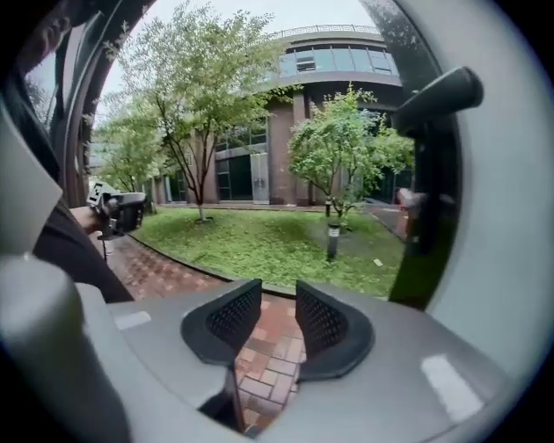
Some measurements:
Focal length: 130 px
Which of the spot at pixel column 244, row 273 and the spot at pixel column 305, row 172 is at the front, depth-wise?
Going with the spot at pixel column 244, row 273.
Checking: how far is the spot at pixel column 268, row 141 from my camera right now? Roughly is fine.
6.0 m or so.
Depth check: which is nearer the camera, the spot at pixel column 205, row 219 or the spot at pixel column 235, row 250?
Closer: the spot at pixel column 235, row 250
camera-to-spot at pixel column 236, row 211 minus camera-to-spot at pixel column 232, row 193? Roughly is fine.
-2.2 m.
